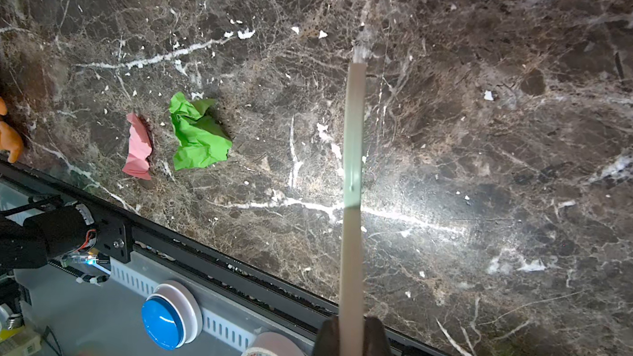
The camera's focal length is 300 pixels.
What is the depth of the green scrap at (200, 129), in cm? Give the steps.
Real size ≈ 7.4 cm
Edge pixels: (198, 99), (203, 167)
Size in pixels = √((203 − 198)² + (167 − 99)²) = 68 px
Distance from the camera = focal length × real size / size in pixels = 300 × 7.4 / 68 = 32.6 cm
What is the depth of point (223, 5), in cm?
30.5
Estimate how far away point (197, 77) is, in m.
0.34
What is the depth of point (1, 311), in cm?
64.9
